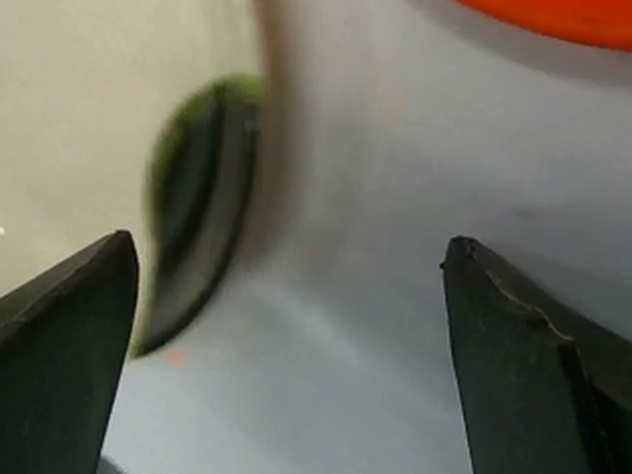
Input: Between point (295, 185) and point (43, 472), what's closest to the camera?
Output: Point (43, 472)
